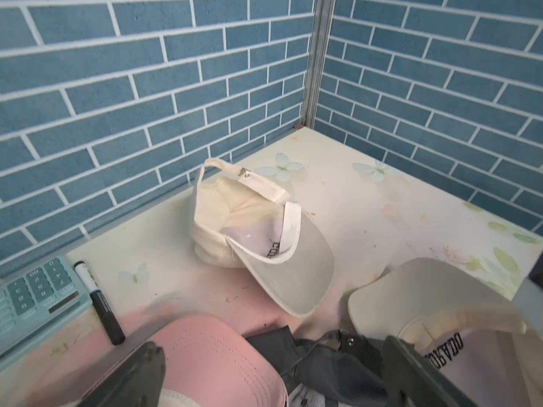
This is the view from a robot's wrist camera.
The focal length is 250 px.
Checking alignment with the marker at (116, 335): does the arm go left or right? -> left
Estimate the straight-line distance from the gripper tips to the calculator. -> 37.6 cm
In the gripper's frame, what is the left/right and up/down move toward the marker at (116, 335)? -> 19.2 cm left and 18.7 cm down
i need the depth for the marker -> 30.7 cm
